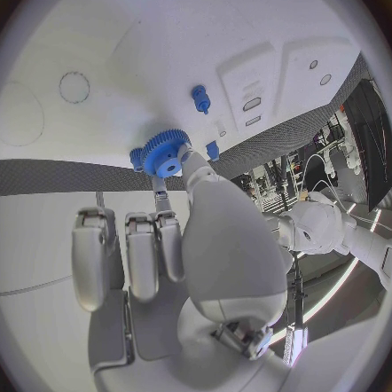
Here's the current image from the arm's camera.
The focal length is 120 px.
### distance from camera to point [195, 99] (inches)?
3.8 inches

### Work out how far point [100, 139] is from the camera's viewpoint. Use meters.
0.099 meters

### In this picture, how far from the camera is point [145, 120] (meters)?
0.109 meters

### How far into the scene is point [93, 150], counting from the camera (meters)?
0.108 meters

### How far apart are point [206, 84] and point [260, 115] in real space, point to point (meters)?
0.105 meters

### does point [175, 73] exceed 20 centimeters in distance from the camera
no

